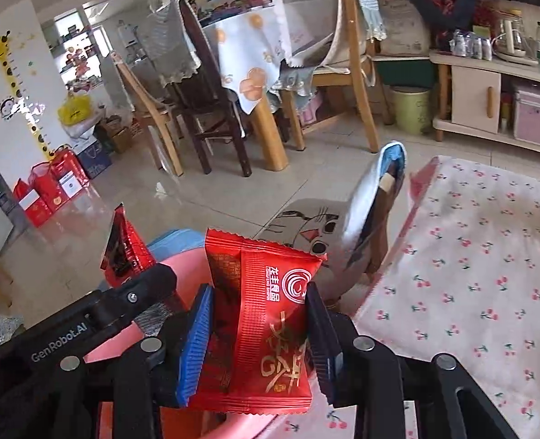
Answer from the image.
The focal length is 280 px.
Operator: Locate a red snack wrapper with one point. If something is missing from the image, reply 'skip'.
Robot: (264, 329)
